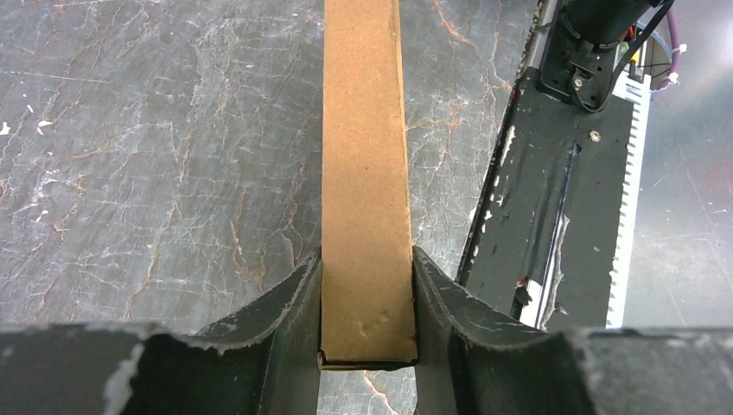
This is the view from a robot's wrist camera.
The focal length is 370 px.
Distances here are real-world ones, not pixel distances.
Prompt: What distance separates the spot at x=462, y=204 from the spot at x=517, y=59? Use a full sentence.
Response: The spot at x=462, y=204 and the spot at x=517, y=59 are 175 mm apart.

Prompt: When you look at this picture and think about how far things are from the camera, which would you say is nearer, the spot at x=304, y=252 or the spot at x=517, y=59? Use a full sentence.
Response: Between the spot at x=304, y=252 and the spot at x=517, y=59, the one that comes first in depth is the spot at x=304, y=252.

Prompt: Tell which is farther away: the spot at x=572, y=123 or the spot at x=248, y=226. Use a full sentence.
Response: Between the spot at x=248, y=226 and the spot at x=572, y=123, the one that lies farther from the camera is the spot at x=572, y=123.

Prompt: What's the distance to the spot at x=156, y=58 from the camera position? Use a full sentence.
Response: From the lens, the spot at x=156, y=58 is about 311 mm away.

Prompt: The spot at x=462, y=204 — depth? Use a full sentence.
Response: The spot at x=462, y=204 sits 305 mm from the camera.

